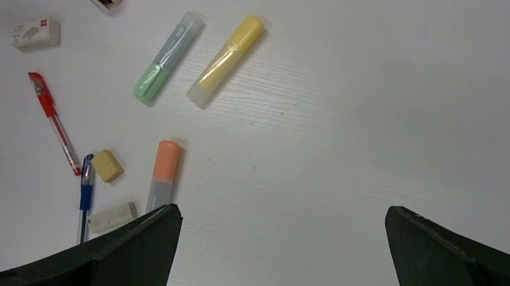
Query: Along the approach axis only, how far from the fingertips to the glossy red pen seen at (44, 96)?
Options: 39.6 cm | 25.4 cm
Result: 25.4 cm
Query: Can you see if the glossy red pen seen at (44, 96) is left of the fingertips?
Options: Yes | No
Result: Yes
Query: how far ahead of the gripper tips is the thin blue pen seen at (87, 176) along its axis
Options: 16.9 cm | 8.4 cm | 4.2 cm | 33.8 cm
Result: 16.9 cm
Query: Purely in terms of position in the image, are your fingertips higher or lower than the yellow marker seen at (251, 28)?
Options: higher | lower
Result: lower
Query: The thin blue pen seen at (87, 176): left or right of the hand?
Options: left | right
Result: left
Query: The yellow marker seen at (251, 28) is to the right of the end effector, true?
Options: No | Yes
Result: No
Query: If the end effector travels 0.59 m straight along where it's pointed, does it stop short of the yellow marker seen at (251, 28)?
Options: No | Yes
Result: No
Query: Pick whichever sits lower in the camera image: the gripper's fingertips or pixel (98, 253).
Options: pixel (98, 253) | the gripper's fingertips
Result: pixel (98, 253)
